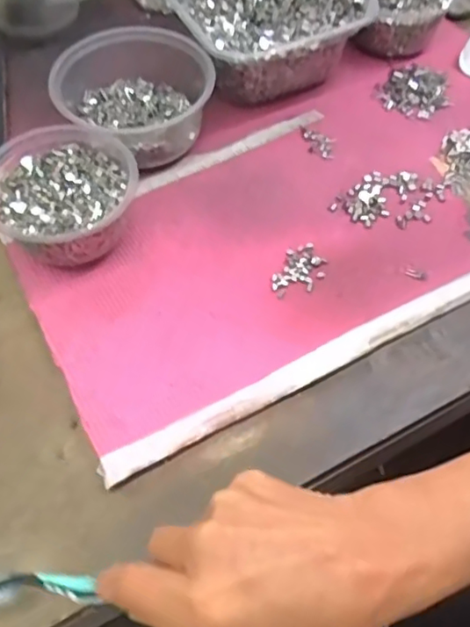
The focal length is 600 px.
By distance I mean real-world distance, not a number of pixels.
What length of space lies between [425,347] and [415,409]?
0.051 meters

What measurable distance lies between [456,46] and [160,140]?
338 millimetres

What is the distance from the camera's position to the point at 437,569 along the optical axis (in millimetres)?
250

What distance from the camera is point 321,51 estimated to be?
0.535 m

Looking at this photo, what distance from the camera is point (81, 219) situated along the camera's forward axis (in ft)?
1.413

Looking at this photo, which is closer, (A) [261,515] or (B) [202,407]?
(A) [261,515]

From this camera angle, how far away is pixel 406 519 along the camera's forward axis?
0.845 feet

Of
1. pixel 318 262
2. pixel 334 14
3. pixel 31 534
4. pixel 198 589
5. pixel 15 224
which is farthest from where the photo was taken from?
pixel 334 14

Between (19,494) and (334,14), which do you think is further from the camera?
(334,14)

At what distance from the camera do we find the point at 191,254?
1.580ft

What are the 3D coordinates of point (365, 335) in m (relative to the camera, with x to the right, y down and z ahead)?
(0.097, 0.016, 0.444)

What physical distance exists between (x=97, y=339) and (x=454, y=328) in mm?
271

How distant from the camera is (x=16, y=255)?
0.481 metres

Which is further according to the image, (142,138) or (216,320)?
(142,138)

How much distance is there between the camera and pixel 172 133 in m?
0.520

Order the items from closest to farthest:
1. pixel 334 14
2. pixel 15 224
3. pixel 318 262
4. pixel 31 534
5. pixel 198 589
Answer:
pixel 198 589, pixel 31 534, pixel 15 224, pixel 318 262, pixel 334 14

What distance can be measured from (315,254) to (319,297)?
3.9 centimetres

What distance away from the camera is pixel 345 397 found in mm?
430

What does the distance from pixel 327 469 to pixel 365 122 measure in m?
0.333

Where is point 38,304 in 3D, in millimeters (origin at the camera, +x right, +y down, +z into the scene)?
(-151, -7, 461)

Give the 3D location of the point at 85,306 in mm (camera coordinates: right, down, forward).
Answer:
(-114, -5, 459)

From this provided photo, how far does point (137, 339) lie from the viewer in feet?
1.462

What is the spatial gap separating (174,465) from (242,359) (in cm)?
9.0
